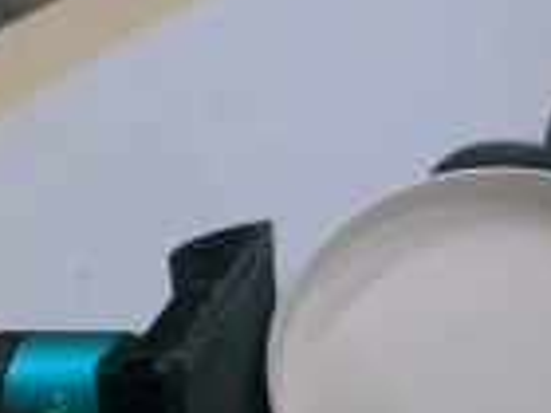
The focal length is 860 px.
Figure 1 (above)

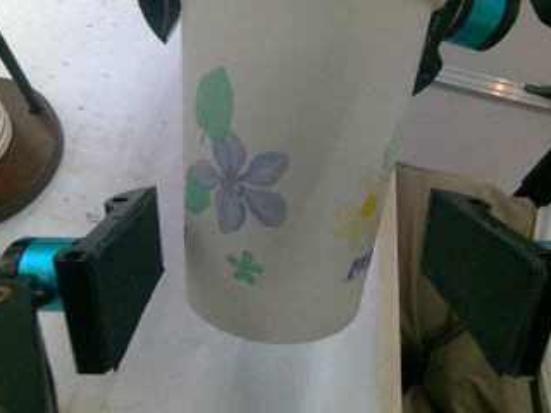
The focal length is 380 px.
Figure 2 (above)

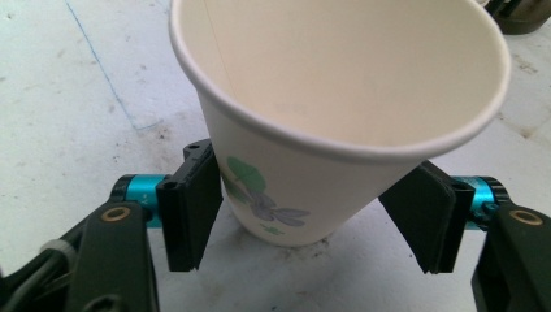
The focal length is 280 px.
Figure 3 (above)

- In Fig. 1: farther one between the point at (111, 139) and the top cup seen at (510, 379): point at (111, 139)
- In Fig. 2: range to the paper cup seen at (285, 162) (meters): 0.083
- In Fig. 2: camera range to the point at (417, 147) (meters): 1.052
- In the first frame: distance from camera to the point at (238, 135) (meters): 0.332
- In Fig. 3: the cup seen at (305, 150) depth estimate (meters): 0.040
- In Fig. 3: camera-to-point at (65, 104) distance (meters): 0.138
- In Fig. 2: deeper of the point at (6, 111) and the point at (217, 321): point at (6, 111)
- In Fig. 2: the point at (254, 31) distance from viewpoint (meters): 0.074
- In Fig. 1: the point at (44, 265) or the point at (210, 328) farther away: point at (44, 265)
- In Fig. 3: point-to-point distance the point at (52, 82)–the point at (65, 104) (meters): 0.019
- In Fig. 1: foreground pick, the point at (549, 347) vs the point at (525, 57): point at (549, 347)
